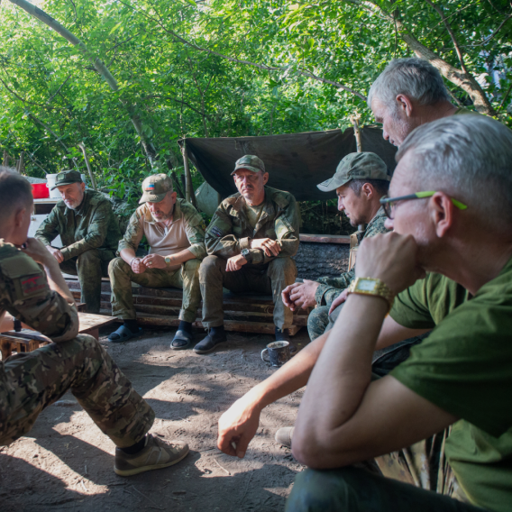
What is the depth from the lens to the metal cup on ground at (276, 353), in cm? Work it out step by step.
Edges: (260, 352), (295, 351)
True size across the view: about 26.0 cm
Size in pixels = sqrt((295 - 260)^2 + (352 - 351)^2) = 35 px
Focal length: about 450 px
Depth = focal length * true size / size in pixels = 450 * 26.0 / 35 = 334.3 cm
